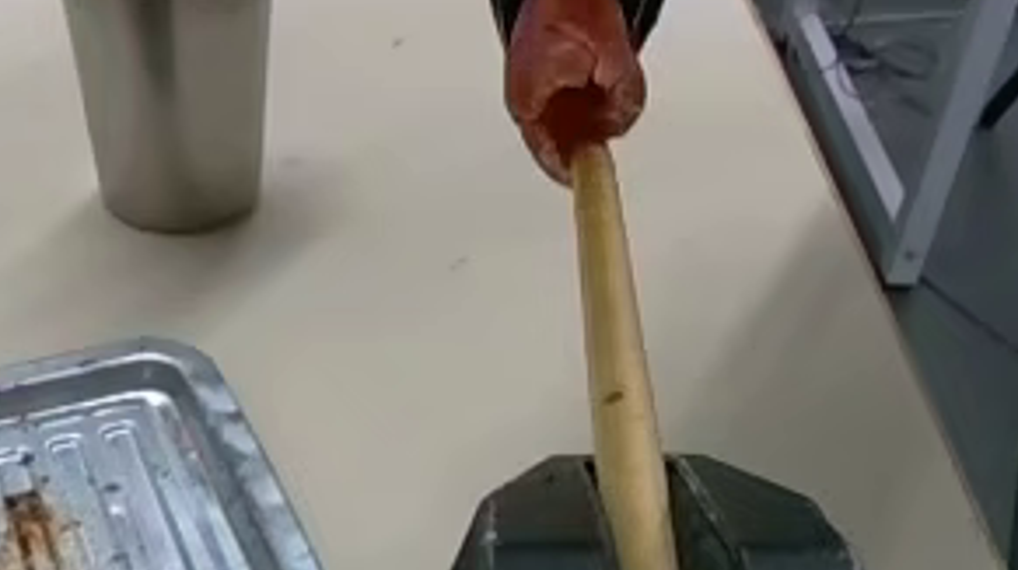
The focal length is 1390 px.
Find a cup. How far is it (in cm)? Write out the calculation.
Location: (166, 50)
Endpoints: (75, 54), (267, 54)
Size in the image = 267 - 75 = 192 px
True size ~ 5.2 cm
Depth = focal length * true size / size in the image = 1390 * 5.2 / 192 = 37.6 cm
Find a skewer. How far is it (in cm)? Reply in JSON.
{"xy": [627, 484], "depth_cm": 8.9}
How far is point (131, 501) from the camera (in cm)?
30.8
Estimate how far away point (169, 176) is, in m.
0.393
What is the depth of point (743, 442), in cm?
35.2
